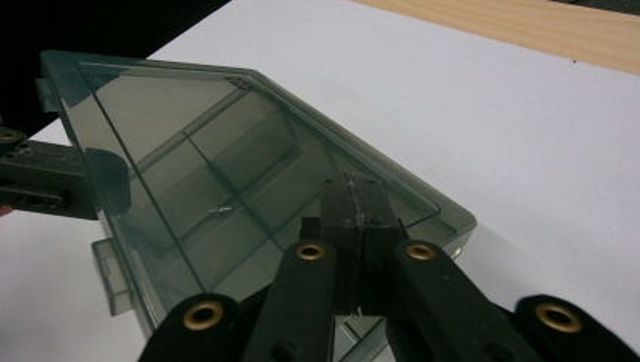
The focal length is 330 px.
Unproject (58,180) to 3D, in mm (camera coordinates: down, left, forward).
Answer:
(0, 91, 113)

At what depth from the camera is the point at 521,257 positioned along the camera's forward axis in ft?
0.57

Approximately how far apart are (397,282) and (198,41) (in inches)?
16.46

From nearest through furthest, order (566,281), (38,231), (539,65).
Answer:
(566,281), (539,65), (38,231)

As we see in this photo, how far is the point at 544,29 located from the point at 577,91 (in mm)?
109

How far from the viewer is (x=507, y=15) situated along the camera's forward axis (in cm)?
32.2

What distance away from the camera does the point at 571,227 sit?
6.95 inches

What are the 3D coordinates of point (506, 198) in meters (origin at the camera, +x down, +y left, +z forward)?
(0.011, -0.112, 0.195)

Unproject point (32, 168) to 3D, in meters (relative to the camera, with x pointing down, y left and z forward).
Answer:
(-0.004, 0.097, 0.110)

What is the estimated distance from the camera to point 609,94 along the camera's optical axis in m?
0.22

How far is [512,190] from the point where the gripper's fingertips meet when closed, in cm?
13.6

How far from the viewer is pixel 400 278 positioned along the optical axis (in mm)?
68

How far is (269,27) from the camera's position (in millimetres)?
381

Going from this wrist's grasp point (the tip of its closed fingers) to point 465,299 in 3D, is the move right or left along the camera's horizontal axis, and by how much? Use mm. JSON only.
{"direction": "right", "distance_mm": 17}

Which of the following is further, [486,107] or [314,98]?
[314,98]

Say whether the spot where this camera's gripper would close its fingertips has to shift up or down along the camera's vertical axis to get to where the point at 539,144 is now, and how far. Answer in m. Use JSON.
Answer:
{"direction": "up", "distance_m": 0.030}

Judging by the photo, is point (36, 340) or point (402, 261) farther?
point (36, 340)

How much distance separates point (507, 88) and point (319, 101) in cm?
14.7

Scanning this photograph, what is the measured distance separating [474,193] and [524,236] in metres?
0.04

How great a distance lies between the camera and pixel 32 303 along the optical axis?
23.6cm

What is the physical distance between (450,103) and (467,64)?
4.7 cm

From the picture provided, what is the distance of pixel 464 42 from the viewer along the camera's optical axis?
11.17 inches

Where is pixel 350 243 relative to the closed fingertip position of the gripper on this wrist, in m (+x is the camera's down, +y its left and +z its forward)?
(0.008, 0.001, -0.035)

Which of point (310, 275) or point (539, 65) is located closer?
point (310, 275)

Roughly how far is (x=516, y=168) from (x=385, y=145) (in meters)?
0.09

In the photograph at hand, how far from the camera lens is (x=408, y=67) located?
0.28 m

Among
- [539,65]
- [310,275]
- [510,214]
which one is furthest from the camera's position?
[539,65]
